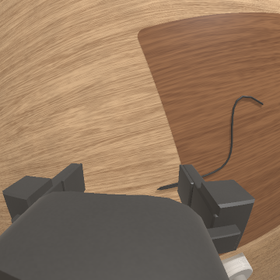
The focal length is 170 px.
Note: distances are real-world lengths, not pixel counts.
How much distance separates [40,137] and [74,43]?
0.152 m

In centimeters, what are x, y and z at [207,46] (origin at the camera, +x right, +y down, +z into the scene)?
(9.6, -13.4, 19.8)

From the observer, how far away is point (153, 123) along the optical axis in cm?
22.1

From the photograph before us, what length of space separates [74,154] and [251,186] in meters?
0.295

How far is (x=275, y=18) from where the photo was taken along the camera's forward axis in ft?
0.577

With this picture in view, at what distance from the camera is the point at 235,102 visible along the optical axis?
0.209 meters

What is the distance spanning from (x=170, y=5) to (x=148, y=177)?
26.1 centimetres

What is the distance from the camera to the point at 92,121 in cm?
22.3

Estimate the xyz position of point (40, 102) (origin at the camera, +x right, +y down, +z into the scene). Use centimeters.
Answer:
(-15.3, -5.8, 22.0)

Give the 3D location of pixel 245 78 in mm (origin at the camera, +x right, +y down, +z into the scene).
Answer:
(159, -93, 203)

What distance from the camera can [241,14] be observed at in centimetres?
18.2

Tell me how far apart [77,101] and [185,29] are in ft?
0.614

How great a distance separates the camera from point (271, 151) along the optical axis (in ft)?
0.724

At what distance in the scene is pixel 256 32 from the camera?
186 mm

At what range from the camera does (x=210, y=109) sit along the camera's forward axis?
214mm

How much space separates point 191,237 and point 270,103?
0.927 feet

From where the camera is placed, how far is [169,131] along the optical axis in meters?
0.222
